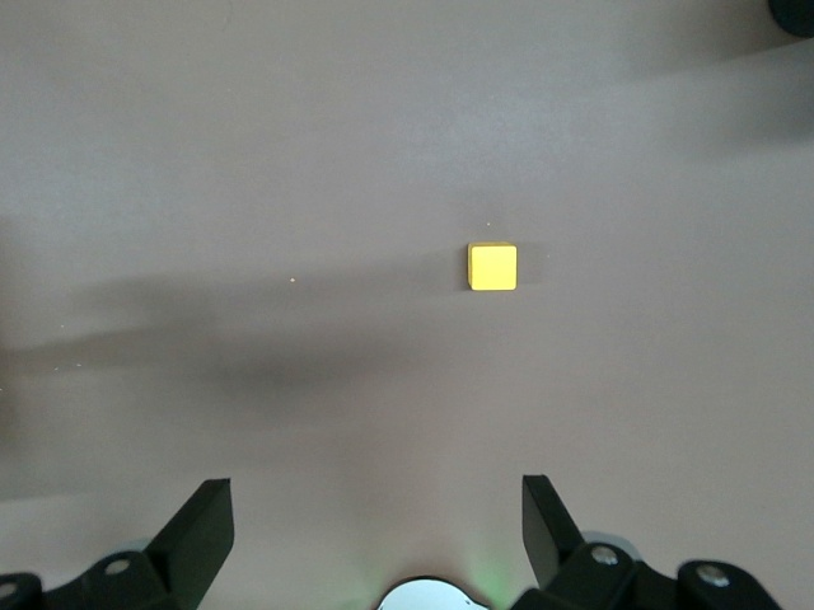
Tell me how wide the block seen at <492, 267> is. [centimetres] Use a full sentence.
From the image, the width of the block seen at <492, 267> is estimated at 5.4 centimetres.
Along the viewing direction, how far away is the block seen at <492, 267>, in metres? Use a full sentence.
In this image, the depth of the block seen at <492, 267> is roughly 0.543 metres.
